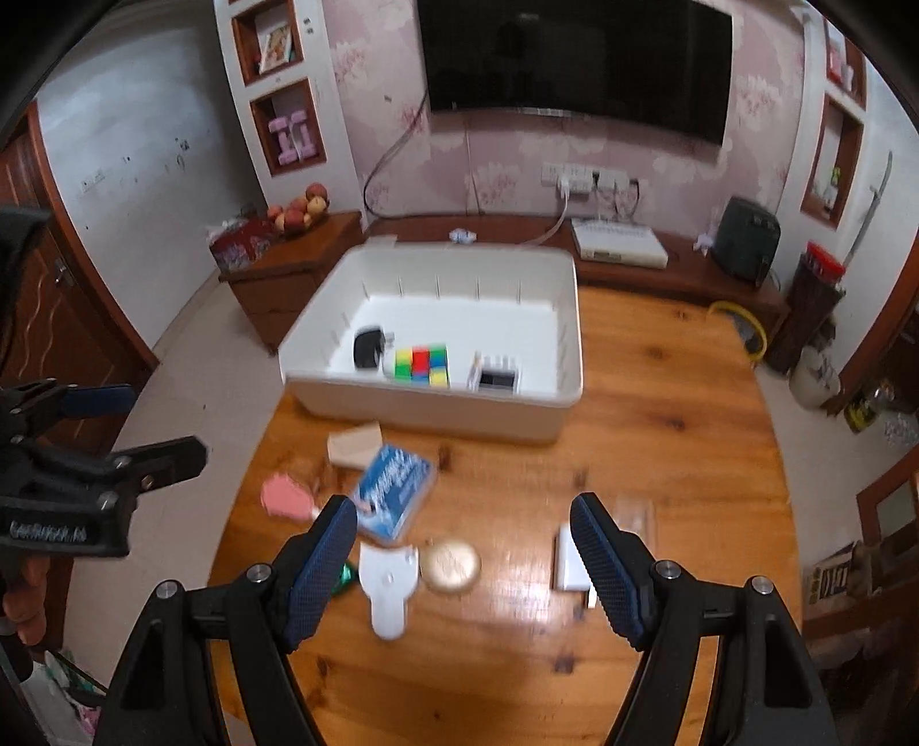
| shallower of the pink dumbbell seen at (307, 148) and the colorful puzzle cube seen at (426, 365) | the colorful puzzle cube |
